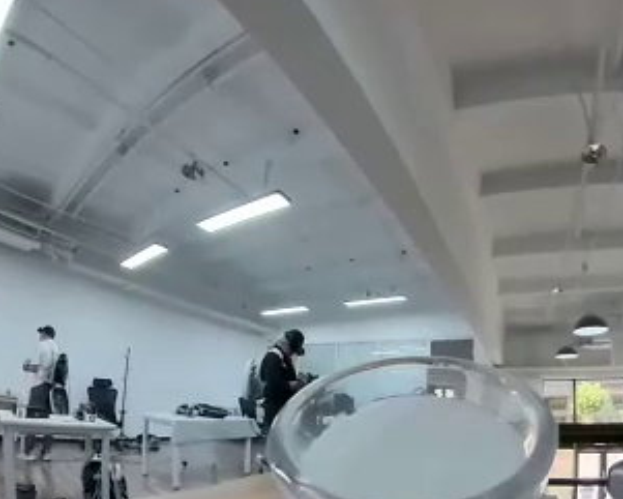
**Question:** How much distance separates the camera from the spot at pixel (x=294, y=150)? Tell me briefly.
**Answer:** Maybe 4.07m.

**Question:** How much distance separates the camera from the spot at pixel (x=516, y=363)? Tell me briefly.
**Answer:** Maybe 6.68m.

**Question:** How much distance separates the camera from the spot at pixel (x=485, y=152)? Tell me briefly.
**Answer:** Maybe 3.52m.

